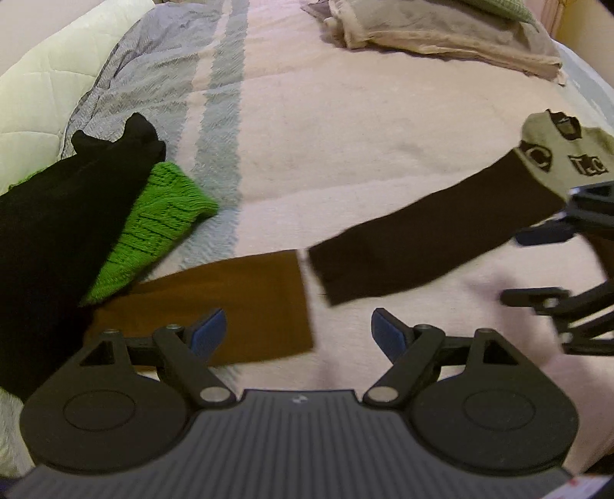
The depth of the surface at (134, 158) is 265 mm.
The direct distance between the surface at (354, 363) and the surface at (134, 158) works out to 305 mm.
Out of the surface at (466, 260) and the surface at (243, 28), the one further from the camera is the surface at (243, 28).
